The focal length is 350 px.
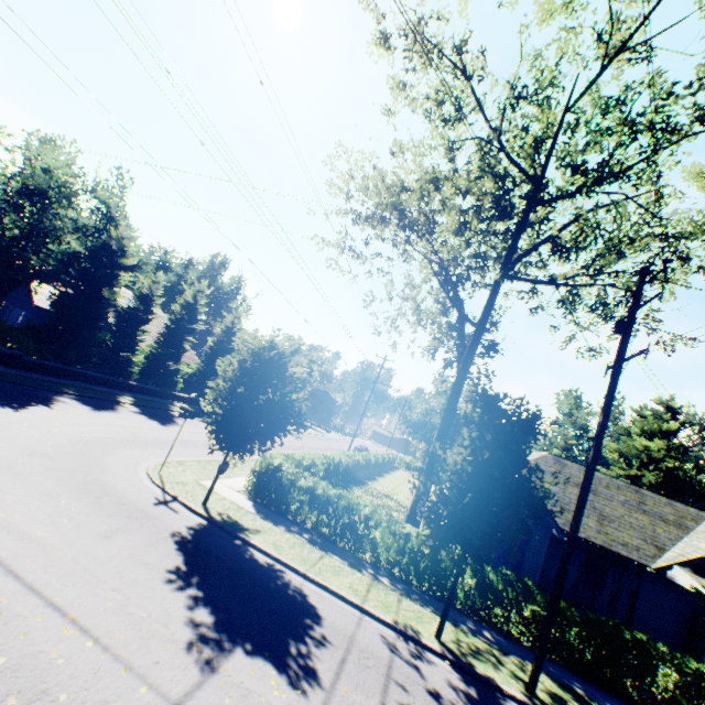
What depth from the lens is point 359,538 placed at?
41.8 feet

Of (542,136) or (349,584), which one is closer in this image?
(349,584)

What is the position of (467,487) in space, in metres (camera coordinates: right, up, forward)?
(3.18, -3.73, 9.73)

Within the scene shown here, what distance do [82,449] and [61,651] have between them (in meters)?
9.10

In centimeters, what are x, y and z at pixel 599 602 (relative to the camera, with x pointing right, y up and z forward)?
(1334, -1346, 1902)

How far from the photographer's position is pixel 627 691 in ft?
33.9

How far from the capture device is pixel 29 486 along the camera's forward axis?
8711 millimetres

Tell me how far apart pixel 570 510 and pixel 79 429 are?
26023 millimetres

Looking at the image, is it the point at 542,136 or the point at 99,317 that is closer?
the point at 542,136

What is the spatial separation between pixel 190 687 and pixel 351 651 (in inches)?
145

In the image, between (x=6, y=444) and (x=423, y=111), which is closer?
(x=6, y=444)

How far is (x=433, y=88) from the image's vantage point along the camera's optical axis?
14492mm

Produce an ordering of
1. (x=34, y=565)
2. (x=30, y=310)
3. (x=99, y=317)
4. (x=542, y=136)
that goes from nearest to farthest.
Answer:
(x=34, y=565) → (x=542, y=136) → (x=99, y=317) → (x=30, y=310)

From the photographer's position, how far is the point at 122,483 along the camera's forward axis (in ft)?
36.2

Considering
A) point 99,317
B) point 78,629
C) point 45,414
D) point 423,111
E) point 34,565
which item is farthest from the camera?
point 99,317

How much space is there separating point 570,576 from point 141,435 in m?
24.0

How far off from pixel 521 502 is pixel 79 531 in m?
10.1

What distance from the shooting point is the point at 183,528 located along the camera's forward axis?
988 centimetres

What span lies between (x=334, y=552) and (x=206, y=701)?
7602 mm

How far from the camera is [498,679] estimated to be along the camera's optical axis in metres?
8.68

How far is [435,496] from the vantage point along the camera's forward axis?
10.3 metres

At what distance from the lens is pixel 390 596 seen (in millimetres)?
10719

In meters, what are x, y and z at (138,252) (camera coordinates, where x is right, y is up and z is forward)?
(-17.94, 8.35, 29.52)
